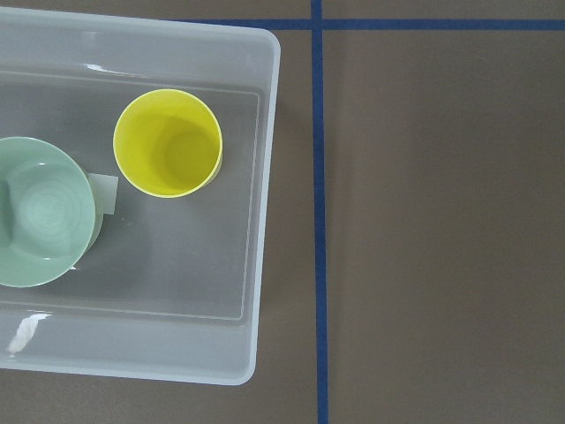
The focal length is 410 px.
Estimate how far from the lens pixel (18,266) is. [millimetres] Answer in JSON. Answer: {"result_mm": 348}
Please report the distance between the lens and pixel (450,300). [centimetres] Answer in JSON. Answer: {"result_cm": 38.0}
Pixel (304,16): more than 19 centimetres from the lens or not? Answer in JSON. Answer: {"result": true}
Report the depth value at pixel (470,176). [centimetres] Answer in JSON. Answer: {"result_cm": 37.9}
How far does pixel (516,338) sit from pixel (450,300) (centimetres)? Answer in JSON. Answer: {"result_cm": 7.3}
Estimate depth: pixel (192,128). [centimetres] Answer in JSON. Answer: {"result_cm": 36.0}
